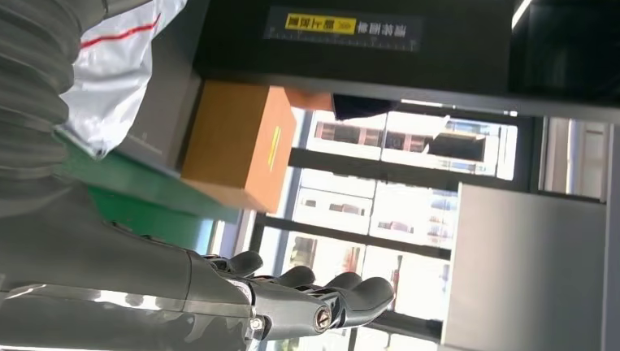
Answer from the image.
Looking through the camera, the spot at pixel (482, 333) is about 1.701 m away.
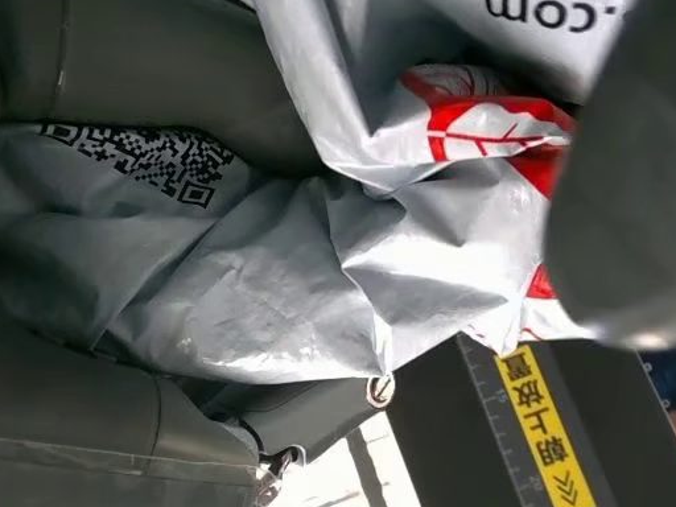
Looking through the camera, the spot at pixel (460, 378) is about 0.290 m away.
